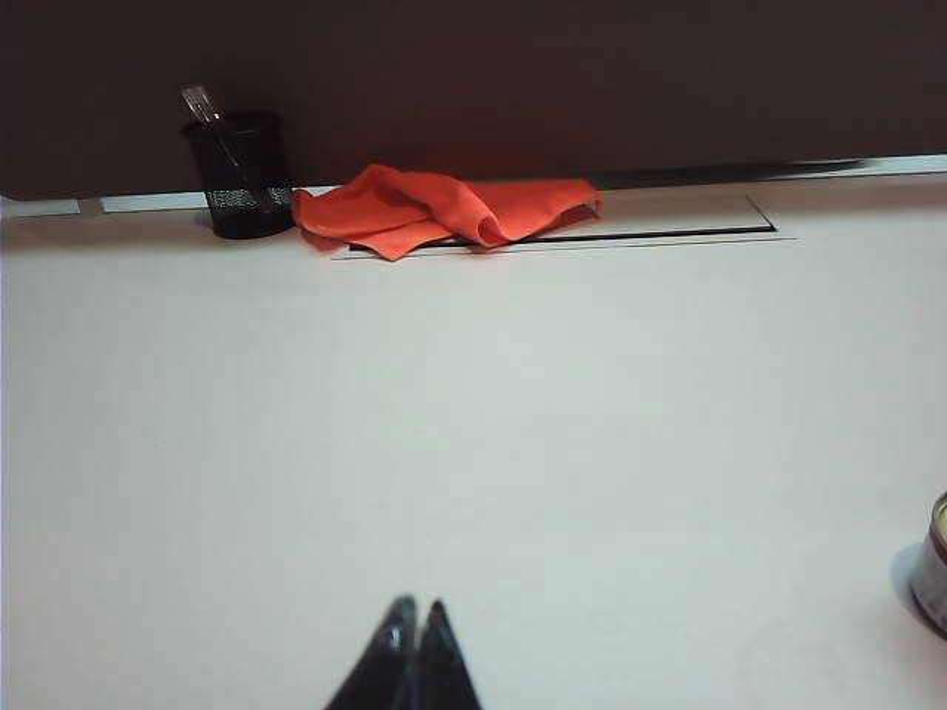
**Relative to the gripper, is the can on the left? (Y/N)**
N

**How deep is the can relative to the fingertips, in the gripper's pointing direction?**
0.116 m

